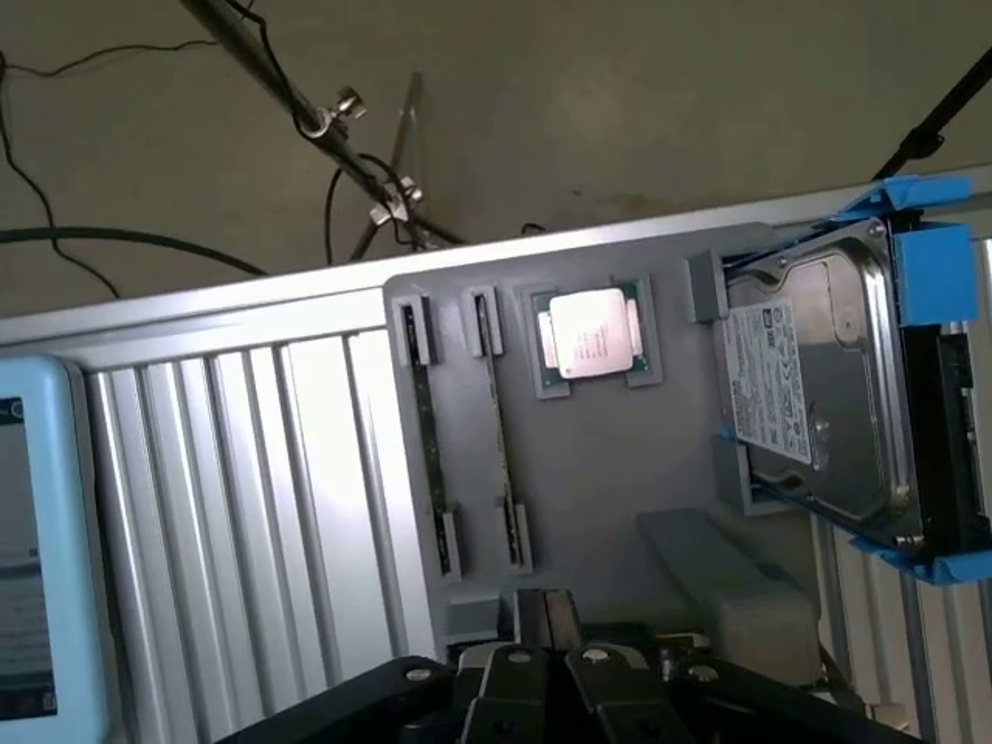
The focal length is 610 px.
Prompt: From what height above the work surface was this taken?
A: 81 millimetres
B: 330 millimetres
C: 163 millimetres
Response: B

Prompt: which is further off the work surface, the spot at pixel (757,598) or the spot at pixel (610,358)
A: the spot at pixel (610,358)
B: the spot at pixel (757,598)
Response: B

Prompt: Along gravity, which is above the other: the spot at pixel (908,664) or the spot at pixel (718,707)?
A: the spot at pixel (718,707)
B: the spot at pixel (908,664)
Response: A

